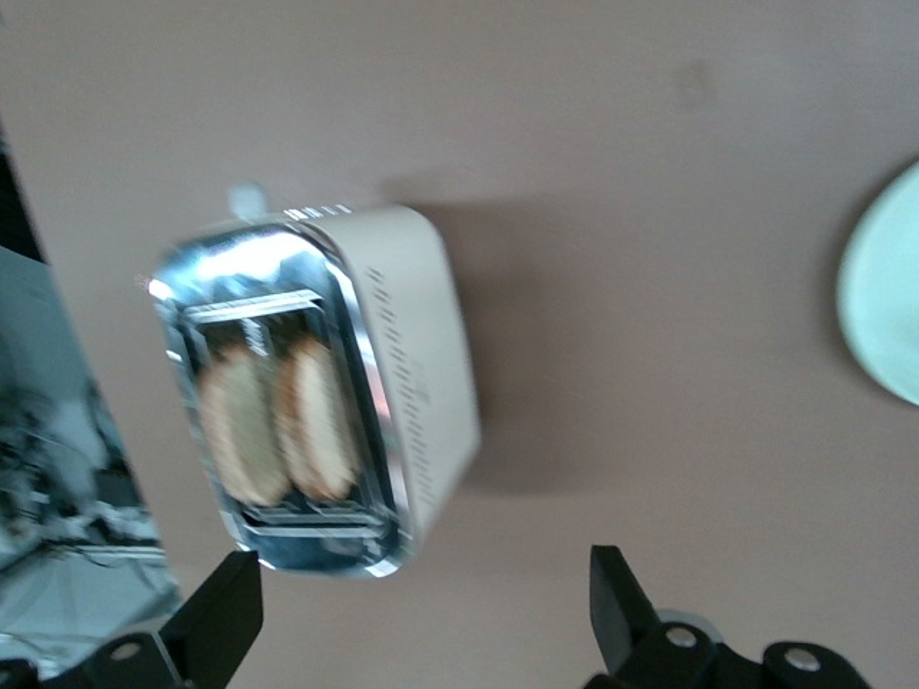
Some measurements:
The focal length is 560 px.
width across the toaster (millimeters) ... 220
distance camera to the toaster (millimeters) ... 341
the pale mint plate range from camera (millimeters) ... 390
